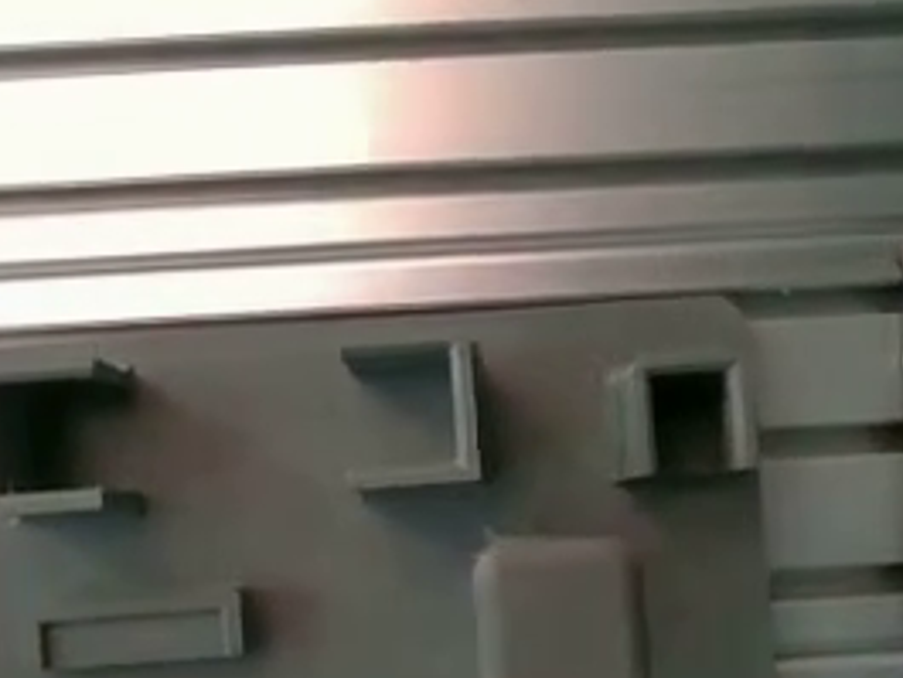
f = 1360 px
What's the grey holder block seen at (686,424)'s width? 3.5 cm
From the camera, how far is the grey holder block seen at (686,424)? 36.0 cm
